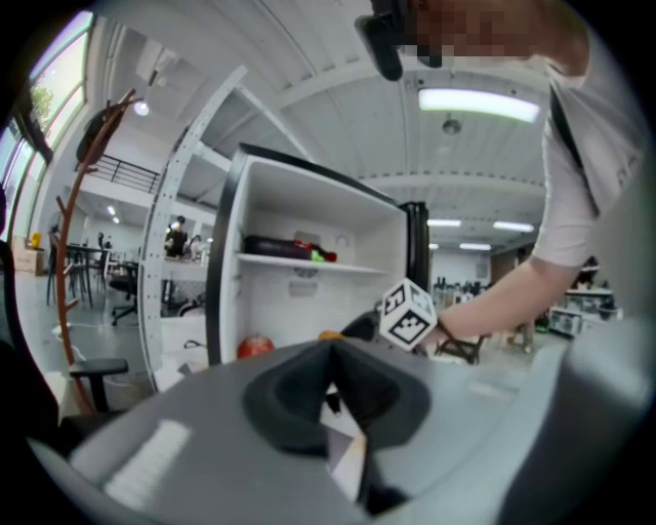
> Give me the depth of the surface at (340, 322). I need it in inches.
20.1 inches or so.
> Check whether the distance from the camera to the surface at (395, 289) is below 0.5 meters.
yes
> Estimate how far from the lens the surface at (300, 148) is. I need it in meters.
About 0.875 meters.
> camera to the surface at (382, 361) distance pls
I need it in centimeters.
Depth: 6.8 centimeters.
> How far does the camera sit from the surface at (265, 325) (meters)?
Approximately 0.400 meters.
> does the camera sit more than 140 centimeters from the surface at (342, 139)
yes
